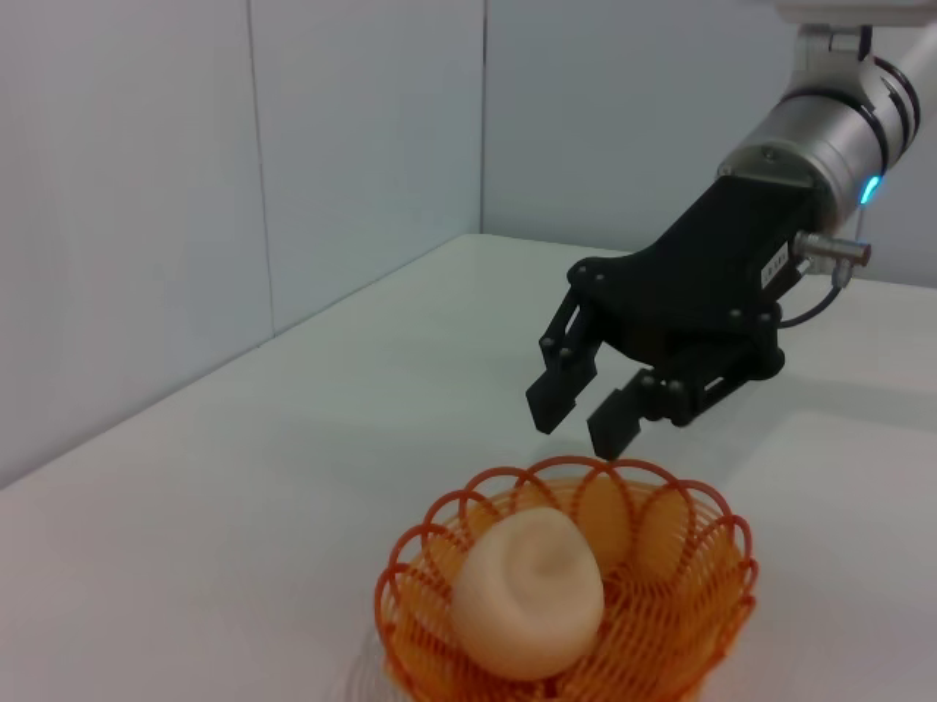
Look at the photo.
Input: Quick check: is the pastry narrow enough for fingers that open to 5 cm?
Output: No
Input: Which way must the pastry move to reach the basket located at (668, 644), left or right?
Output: right
